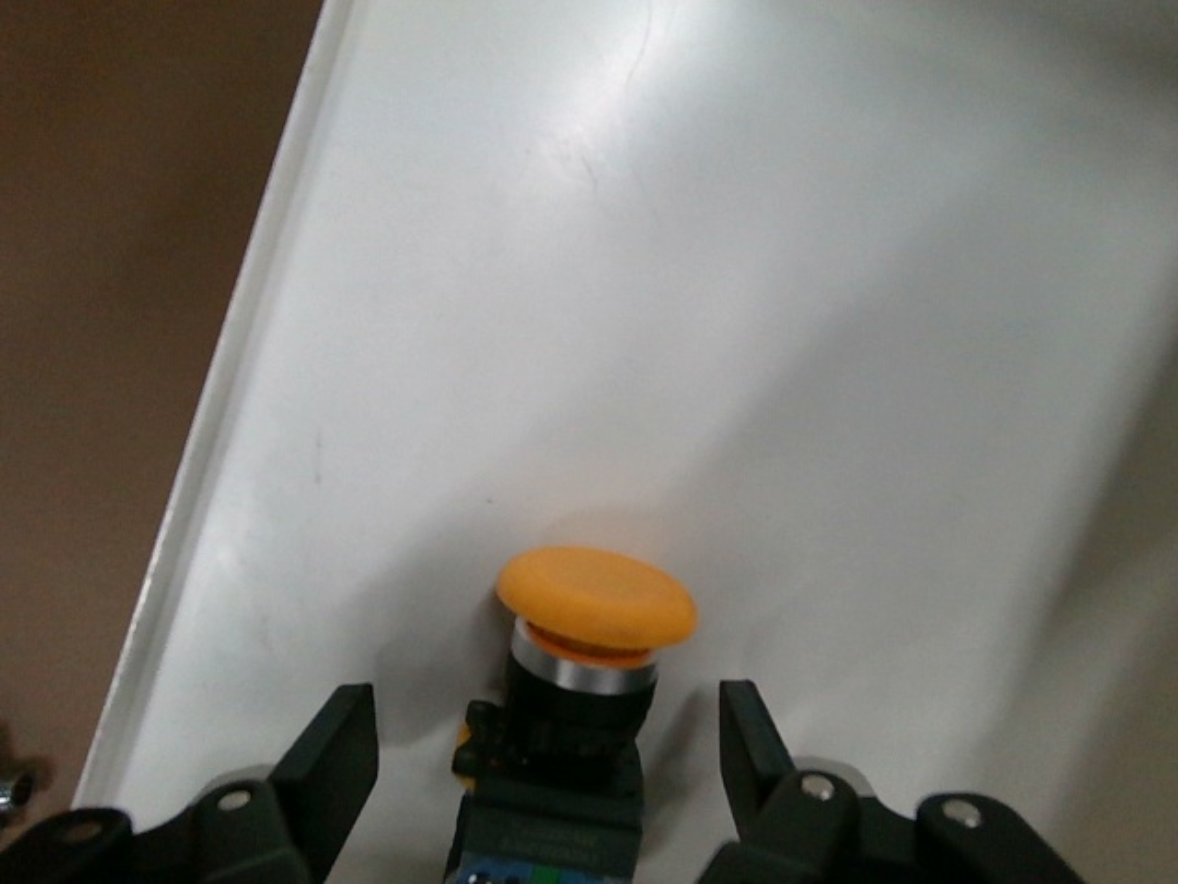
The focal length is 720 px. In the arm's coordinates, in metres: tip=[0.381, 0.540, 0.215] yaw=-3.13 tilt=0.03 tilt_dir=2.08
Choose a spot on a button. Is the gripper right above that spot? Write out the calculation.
Button: at (593, 649)
Going straight down, the gripper lands at: (546, 704)
Error right in the picture ≈ 0.010 m
Error up in the picture ≈ 0.028 m
Picture right, in the arm's axes = (cos(yaw), sin(yaw)) = (cos(-3.13), sin(-3.13)) = (-1.000, -0.012)
Picture up, in the arm's axes = (-sin(yaw), cos(yaw)) = (0.012, -1.000)
Move = error right × picture right + error up × picture up = 0.010 × (-1.000, -0.012) + 0.028 × (0.012, -1.000) = (-0.010, -0.028) m
New position = tip + move = (0.381, 0.540) + (-0.010, -0.028) = (0.371, 0.512) m
Length of the move = √((-0.010)² + (-0.028)²) = 0.030 m
Lined up (within 0.02 m)? 0.030 ≥ 0.02, so no
